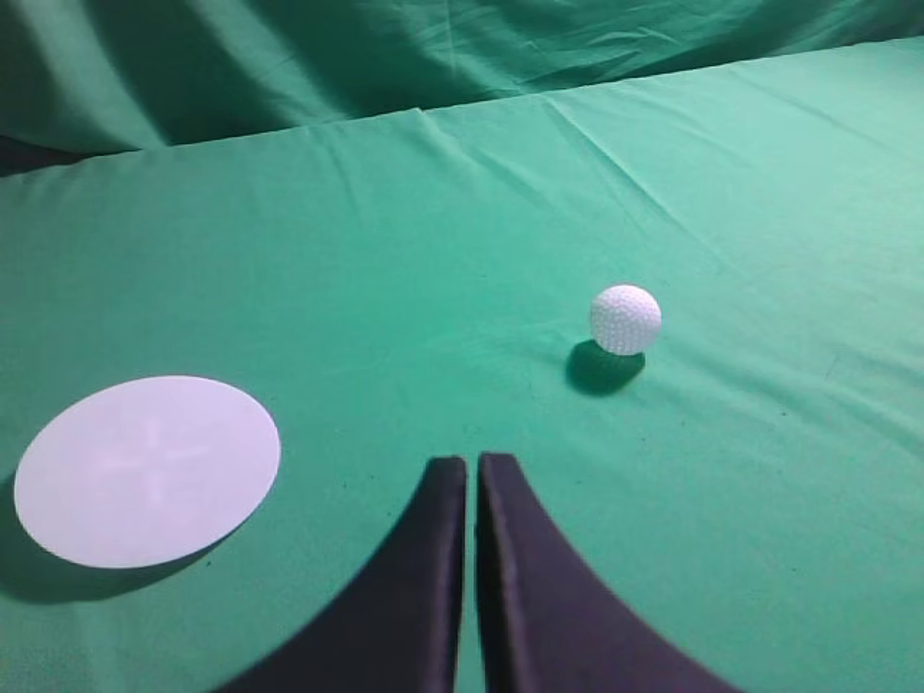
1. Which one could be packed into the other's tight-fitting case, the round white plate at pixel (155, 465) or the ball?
the ball
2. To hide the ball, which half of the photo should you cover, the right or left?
right
